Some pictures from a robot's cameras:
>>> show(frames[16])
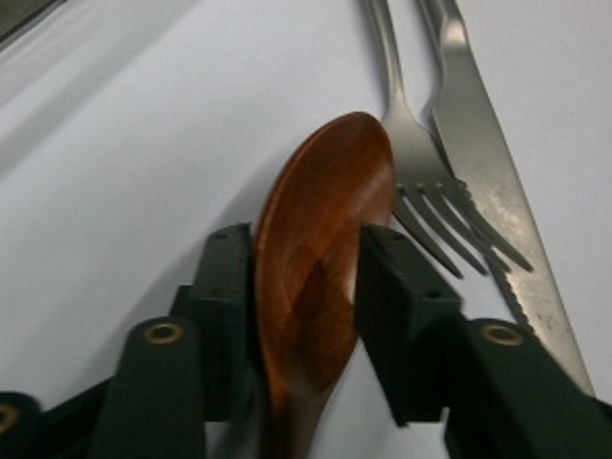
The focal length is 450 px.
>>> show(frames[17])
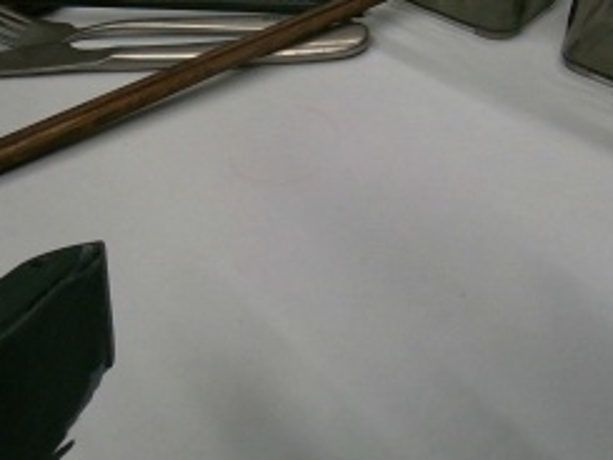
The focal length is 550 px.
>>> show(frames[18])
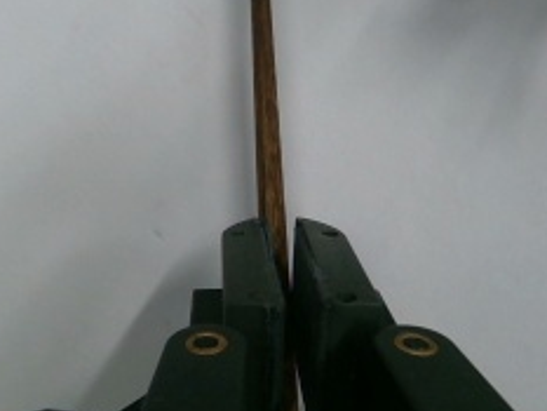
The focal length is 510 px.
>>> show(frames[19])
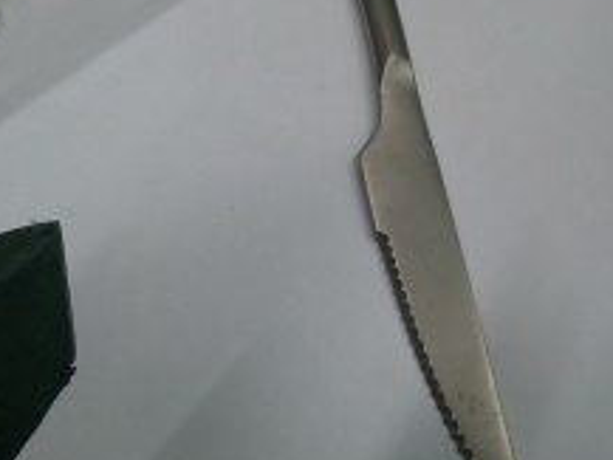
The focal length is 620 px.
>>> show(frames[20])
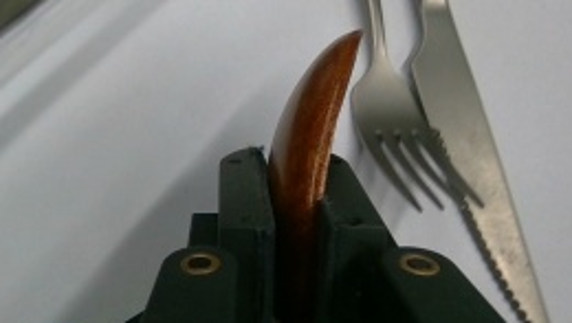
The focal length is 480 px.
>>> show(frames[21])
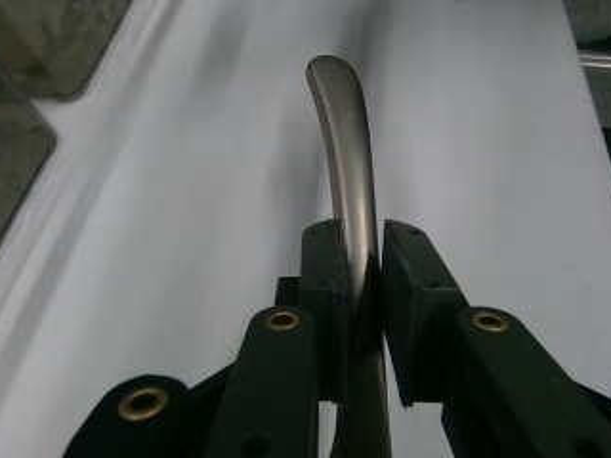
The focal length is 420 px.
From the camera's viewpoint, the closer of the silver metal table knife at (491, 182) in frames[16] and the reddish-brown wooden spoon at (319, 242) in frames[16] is the reddish-brown wooden spoon.
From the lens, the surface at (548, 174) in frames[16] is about 14.8 cm away.
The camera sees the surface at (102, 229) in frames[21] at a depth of 18.2 cm.
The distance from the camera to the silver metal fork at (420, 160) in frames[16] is 13.8 cm.
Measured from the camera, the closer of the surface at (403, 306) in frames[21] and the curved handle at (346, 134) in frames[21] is the surface at (403, 306) in frames[21].
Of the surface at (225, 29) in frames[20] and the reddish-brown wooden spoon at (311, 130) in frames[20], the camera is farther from the surface at (225, 29) in frames[20].
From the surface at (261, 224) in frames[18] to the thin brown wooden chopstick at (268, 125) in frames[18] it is 4.2 cm.
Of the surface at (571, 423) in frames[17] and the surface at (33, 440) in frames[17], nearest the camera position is the surface at (33, 440) in frames[17].
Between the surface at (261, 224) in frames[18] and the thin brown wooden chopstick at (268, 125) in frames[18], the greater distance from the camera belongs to the thin brown wooden chopstick at (268, 125) in frames[18].
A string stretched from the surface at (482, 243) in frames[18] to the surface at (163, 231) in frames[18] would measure 8.3 cm.
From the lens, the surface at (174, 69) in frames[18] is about 14.7 cm away.
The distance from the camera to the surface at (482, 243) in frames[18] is 13.7 cm.
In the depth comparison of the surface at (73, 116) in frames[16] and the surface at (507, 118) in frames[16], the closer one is the surface at (73, 116) in frames[16].
